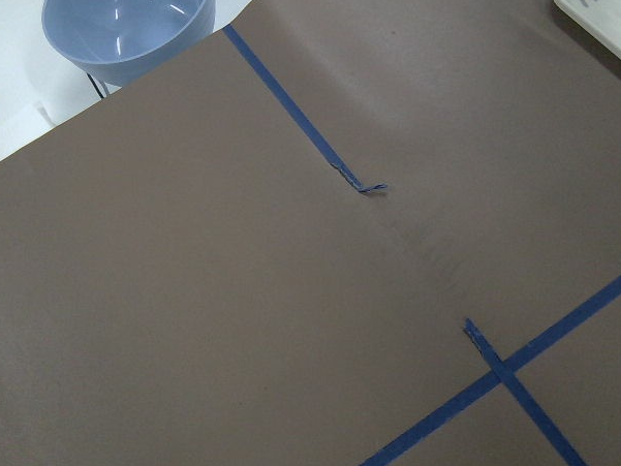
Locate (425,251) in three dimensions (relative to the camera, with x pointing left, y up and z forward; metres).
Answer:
(-0.087, -0.014, 0.368)

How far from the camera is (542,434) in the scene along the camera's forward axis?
313 millimetres

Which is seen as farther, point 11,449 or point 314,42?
point 314,42

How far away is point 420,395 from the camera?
332 mm

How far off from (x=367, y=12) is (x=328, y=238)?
0.234 metres

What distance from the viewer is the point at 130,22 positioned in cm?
56.1

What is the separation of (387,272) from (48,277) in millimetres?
284

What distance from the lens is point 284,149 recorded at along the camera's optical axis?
16.49 inches

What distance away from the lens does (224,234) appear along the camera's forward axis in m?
0.397

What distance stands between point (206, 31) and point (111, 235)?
249 millimetres

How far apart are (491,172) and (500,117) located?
53 mm

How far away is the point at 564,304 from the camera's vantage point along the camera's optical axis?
13.42 inches

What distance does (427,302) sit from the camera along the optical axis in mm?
354

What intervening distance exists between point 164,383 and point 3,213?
0.229m

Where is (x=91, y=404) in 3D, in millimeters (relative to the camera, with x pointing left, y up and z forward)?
(165, -129, 361)

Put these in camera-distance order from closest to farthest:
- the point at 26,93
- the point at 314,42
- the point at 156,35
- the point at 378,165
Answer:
the point at 378,165 < the point at 314,42 < the point at 156,35 < the point at 26,93

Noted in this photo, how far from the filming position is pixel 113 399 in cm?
36.0

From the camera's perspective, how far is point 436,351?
0.341 meters

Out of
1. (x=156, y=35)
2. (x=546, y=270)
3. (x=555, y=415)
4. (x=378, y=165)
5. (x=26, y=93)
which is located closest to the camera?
(x=555, y=415)

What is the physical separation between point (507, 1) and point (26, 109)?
22.01 inches

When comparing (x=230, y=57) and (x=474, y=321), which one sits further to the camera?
(x=230, y=57)

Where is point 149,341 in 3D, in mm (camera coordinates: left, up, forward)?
(125, -84, 372)
